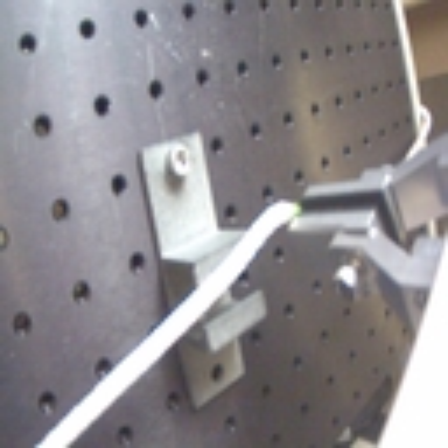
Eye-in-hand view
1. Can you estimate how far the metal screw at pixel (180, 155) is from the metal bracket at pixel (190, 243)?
Going straight from the metal bracket at pixel (190, 243) to the metal screw at pixel (180, 155) covers 2.8 centimeters.
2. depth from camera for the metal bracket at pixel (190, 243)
Seen from the camera, the metal bracket at pixel (190, 243) lies at a depth of 15.8 centimeters.
